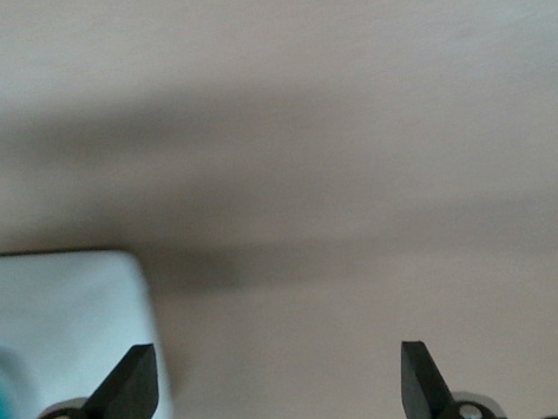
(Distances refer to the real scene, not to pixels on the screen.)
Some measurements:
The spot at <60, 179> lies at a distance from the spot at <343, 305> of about 197 mm.
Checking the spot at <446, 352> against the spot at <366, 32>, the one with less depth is the spot at <366, 32>.
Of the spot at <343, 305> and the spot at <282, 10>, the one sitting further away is the spot at <343, 305>.
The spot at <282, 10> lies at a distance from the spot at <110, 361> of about 214 mm.
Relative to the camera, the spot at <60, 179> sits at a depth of 298 mm.
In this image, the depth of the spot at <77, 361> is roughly 227 mm.
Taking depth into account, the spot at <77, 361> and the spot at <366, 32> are 223 mm apart.
